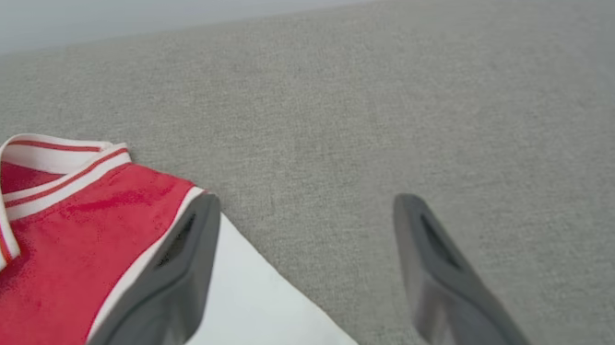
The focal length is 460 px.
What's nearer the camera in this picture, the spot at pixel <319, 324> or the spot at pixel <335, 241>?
the spot at pixel <319, 324>
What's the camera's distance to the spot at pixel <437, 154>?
approx. 0.261 m
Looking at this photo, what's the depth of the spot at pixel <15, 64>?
approx. 0.395 m
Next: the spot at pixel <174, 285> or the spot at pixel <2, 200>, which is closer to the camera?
the spot at pixel <174, 285>
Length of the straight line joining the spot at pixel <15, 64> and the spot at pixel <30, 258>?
approx. 0.249 m
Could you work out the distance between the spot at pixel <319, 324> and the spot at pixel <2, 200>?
approx. 0.179 m
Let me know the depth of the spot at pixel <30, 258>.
approx. 0.228 m
